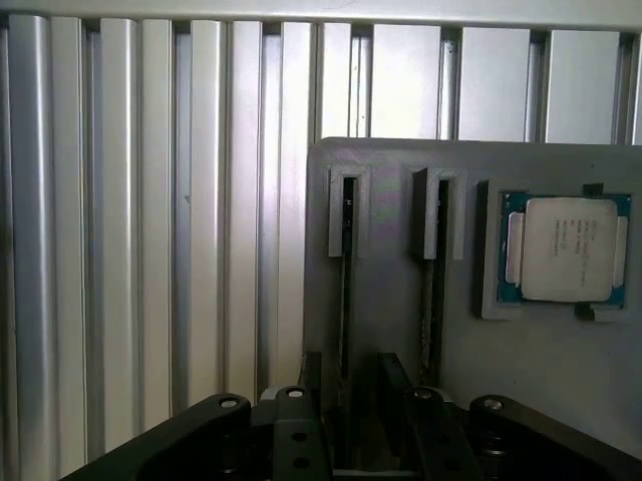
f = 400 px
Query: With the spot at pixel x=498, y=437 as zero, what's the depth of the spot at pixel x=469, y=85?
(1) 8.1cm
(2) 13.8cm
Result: (1)
